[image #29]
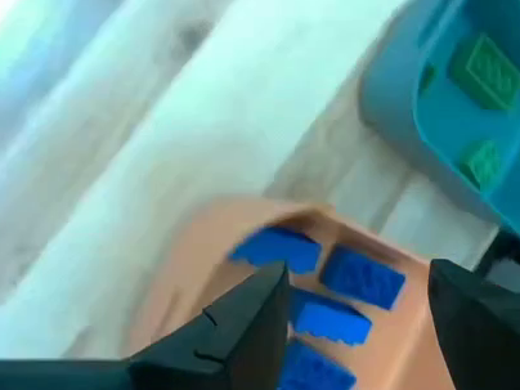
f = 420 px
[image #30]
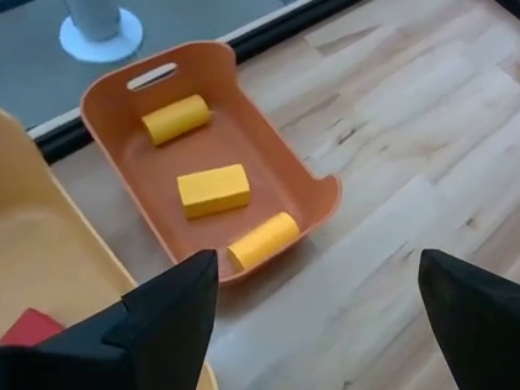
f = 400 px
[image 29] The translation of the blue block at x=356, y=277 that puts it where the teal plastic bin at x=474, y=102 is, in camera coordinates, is 10.3 centimetres right, 14.1 centimetres up and 4.1 centimetres forward.
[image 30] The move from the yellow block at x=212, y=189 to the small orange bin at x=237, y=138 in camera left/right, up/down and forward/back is 1.6 centimetres right, 5.3 centimetres up and 5.5 centimetres forward.
